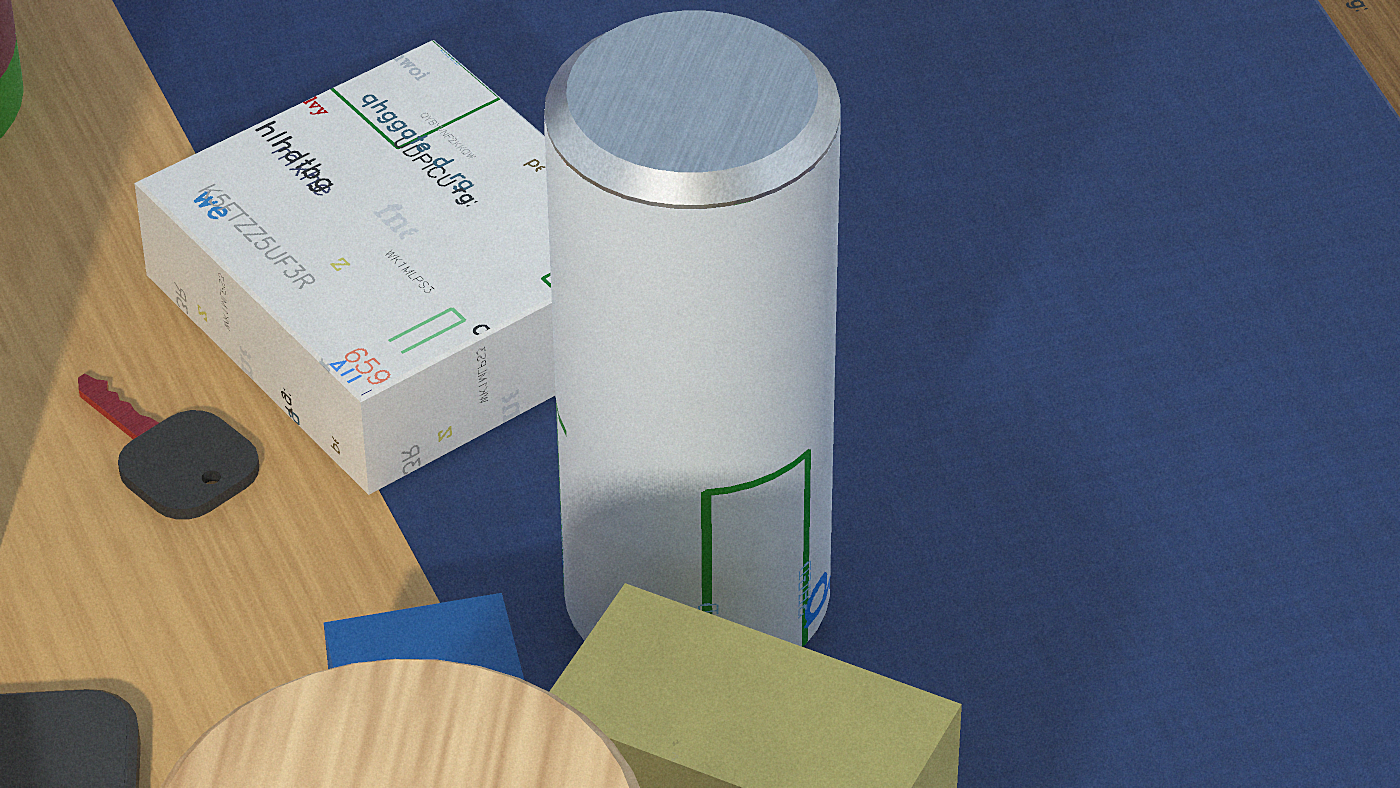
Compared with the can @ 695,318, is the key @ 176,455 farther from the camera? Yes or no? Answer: yes
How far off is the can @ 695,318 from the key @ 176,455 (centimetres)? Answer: approximately 16.1 cm
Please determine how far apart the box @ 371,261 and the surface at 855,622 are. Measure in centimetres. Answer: approximately 12.8 cm
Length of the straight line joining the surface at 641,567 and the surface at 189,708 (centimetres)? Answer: approximately 9.6 cm
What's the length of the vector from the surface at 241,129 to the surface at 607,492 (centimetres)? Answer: approximately 19.6 cm
